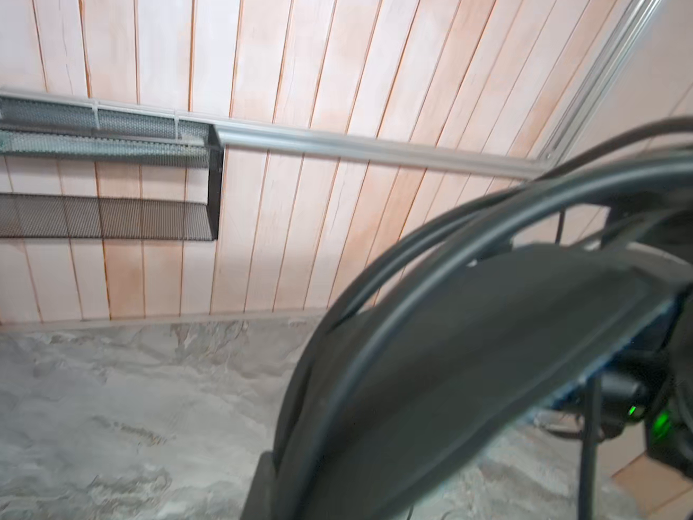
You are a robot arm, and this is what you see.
The estimated depth of pixel <5, 301> from the camera is 54.5 cm.
Pixel <149, 103> and pixel <120, 500> sit about 52.5 cm from each other.
Checking pixel <411, 59> against pixel <457, 239>, the farther from the camera turns out to be pixel <411, 59>.
Looking through the camera, pixel <120, 500> is about 42.4 cm away.
